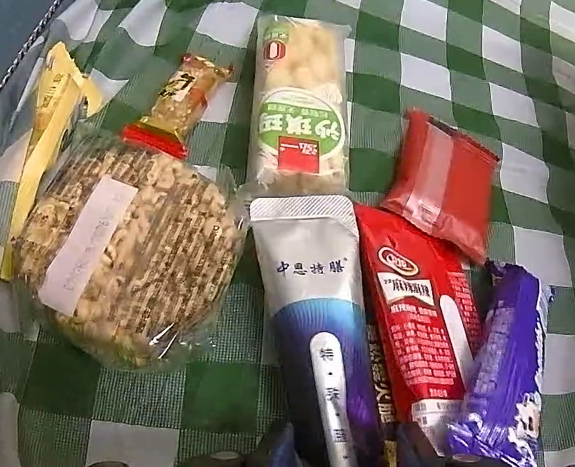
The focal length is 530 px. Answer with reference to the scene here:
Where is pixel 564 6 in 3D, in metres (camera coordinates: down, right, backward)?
(-0.195, 0.218, -0.366)

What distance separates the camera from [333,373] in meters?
0.163

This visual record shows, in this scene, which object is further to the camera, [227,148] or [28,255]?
[227,148]

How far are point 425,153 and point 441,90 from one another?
69 millimetres

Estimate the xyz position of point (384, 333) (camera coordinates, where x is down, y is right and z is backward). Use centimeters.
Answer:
(3.6, 3.5, -18.7)

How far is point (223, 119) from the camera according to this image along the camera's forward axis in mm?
252

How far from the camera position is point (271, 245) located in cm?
19.3

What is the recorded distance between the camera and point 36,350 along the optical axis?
6.96 inches

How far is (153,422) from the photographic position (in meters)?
0.172

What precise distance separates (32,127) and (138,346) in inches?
4.14

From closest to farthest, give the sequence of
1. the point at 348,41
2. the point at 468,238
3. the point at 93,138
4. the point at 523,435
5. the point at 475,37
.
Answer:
the point at 523,435 → the point at 93,138 → the point at 468,238 → the point at 348,41 → the point at 475,37

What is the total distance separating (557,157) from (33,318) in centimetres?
29.6

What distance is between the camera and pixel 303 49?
253mm

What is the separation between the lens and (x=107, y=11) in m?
0.264

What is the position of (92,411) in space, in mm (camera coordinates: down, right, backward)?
(59, -69, -169)

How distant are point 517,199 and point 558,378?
0.334 ft

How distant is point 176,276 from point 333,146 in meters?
0.089

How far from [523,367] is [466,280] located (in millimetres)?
57

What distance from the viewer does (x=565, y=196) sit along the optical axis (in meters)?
0.281

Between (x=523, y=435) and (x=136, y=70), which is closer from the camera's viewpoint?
(x=523, y=435)

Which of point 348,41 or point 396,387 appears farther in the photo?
point 348,41

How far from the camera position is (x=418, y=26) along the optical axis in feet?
1.069

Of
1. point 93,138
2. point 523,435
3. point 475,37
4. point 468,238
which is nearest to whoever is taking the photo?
point 523,435
